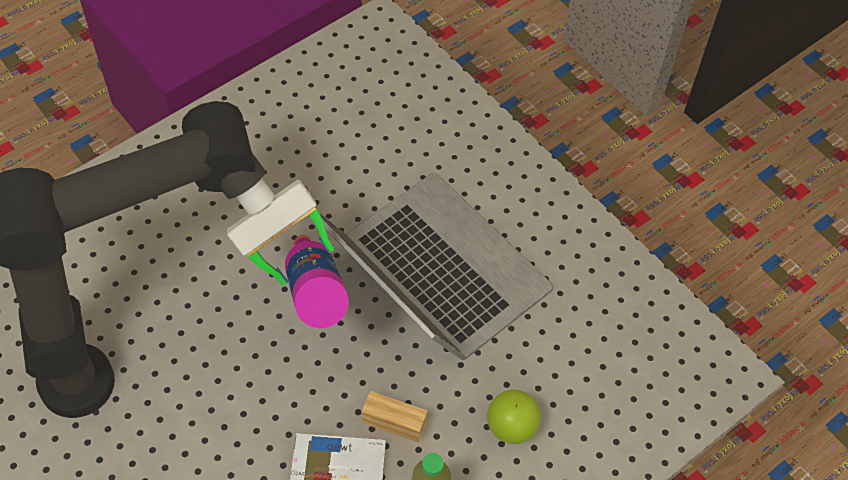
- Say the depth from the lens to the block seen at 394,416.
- 1.90 meters.
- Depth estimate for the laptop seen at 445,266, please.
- 2.08 meters.
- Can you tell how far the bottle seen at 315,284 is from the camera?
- 1.70 meters.
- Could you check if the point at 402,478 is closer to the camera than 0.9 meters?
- No.
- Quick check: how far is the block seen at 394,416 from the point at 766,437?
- 1.29 meters.
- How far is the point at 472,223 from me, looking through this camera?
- 2.13 meters.
